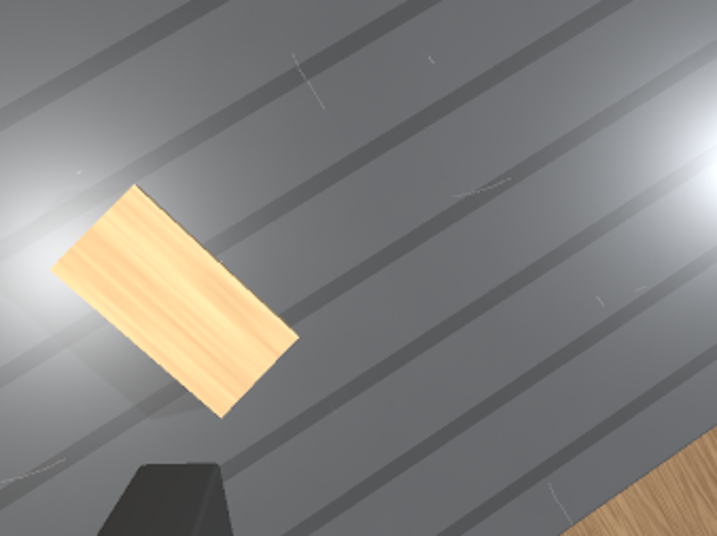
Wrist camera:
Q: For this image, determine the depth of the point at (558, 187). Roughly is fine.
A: 36 cm
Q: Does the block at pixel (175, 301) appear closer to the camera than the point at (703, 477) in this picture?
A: Yep
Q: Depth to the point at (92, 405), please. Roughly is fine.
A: 34 cm
